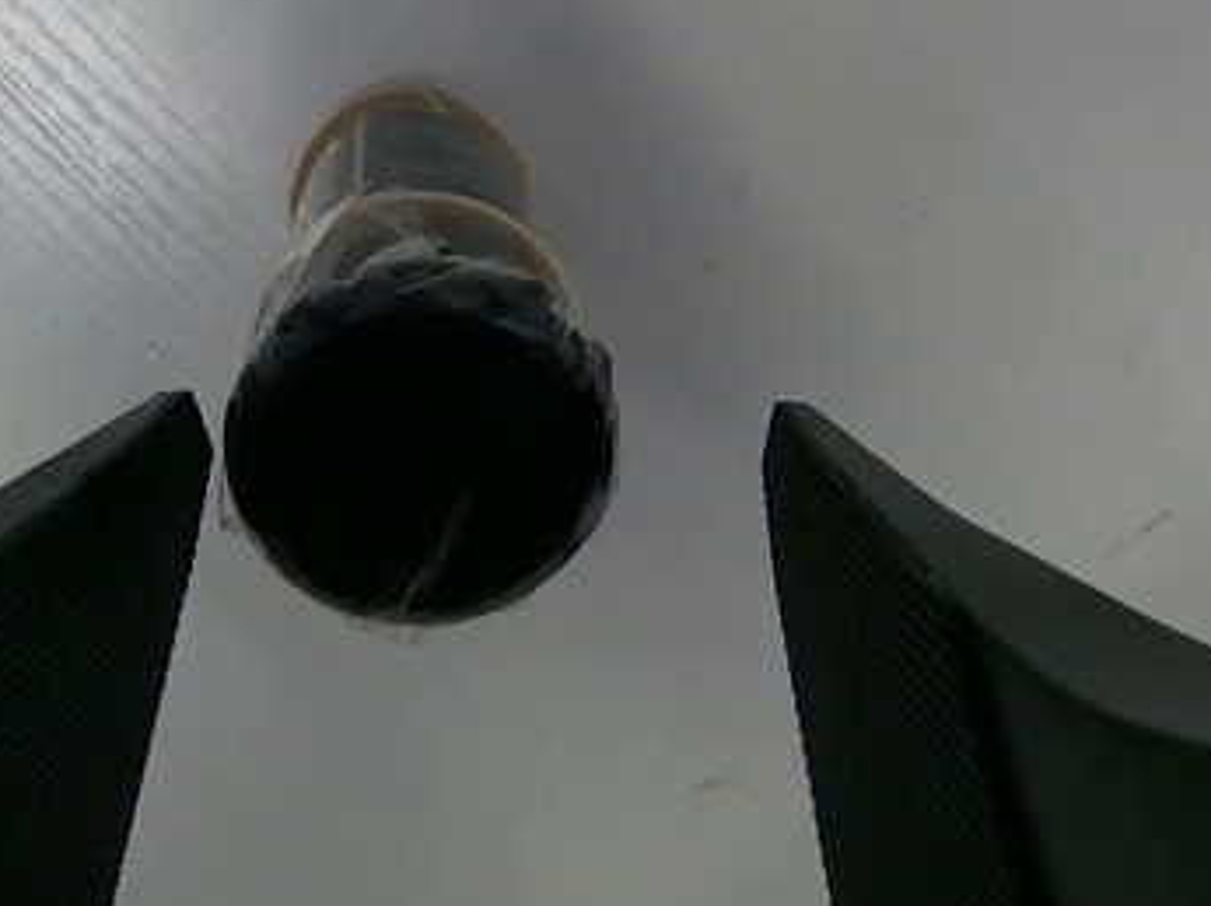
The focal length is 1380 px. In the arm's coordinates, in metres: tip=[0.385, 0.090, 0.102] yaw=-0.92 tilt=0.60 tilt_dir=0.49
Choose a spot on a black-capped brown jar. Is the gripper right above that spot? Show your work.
Black-capped brown jar: pixel (421, 428)
Going straight down, the gripper lands at: (475, 423)
Gap right in the image ≈ -0.006 m
Gap up in the image ≈ 0.004 m
Image right, in the arm's axes = (cos(yaw), sin(yaw)) = (cos(-0.92), sin(-0.92)) = (0.606, -0.796)
Image up, in the arm's axes = (-sin(yaw), cos(yaw)) = (0.796, 0.606)
Move = gap right × image right + gap up × image up = -0.006 × (0.606, -0.796) + 0.004 × (0.796, 0.606) = (0.000, 0.007) m
New position = tip + move = (0.385, 0.090) + (0.000, 0.007) = (0.385, 0.097) m
Length of the move = √(0.000² + 0.007²) = 0.007 m
Lined up (within 0.02 m)? 0.007 < 0.02, so yes
